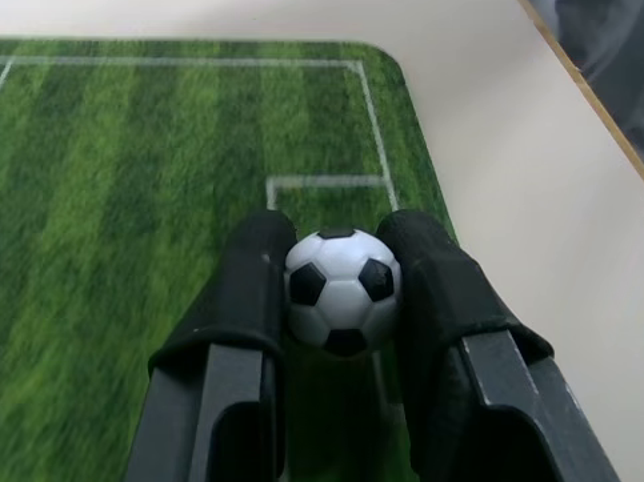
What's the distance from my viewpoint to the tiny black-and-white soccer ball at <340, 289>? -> About 3.1 in from the camera.
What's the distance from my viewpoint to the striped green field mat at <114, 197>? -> About 4.9 in from the camera.
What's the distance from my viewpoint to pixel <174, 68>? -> About 6.1 in from the camera.
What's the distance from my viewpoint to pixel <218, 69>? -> About 6.1 in from the camera.
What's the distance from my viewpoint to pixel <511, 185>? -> About 5.7 in from the camera.
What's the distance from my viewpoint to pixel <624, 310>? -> About 5.0 in from the camera.
